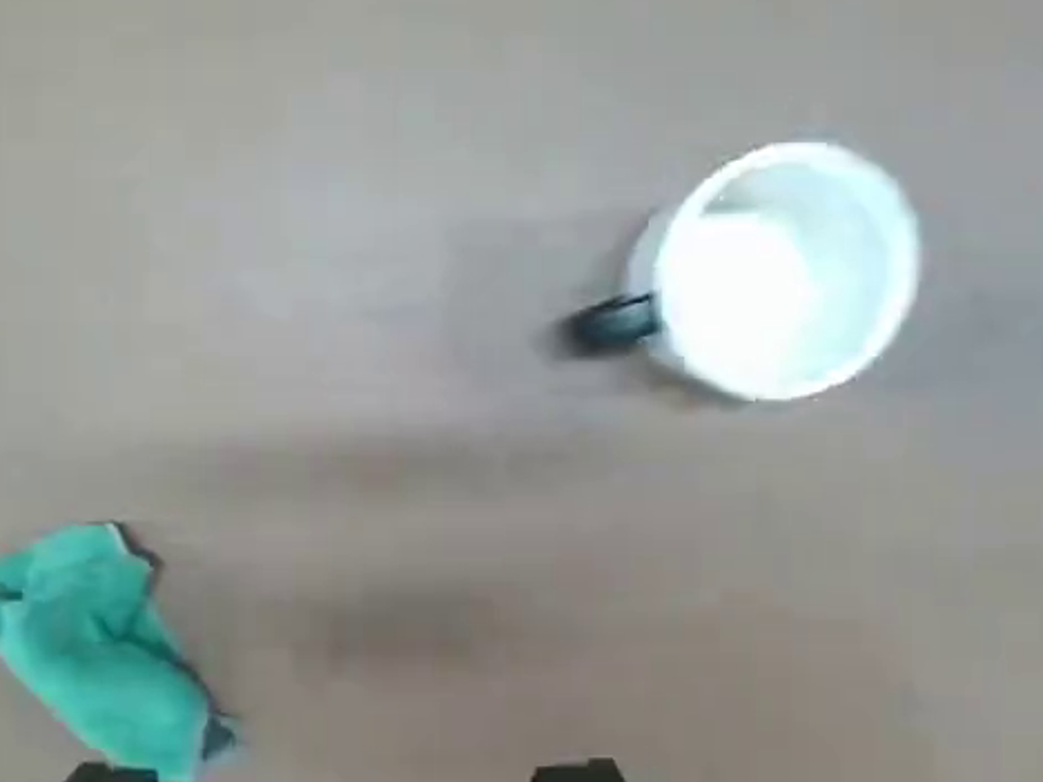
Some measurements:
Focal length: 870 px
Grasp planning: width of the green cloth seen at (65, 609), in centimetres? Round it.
The green cloth seen at (65, 609): about 7 cm.
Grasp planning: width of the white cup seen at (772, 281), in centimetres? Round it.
The white cup seen at (772, 281): about 10 cm.
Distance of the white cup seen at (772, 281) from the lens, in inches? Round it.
Looks like 15 in.
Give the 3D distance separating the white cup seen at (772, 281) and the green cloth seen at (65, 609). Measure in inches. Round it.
Best guess: 14 in.
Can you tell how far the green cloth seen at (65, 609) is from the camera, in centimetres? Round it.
Its depth is about 41 cm.
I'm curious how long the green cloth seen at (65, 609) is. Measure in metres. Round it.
0.13 m, roughly.
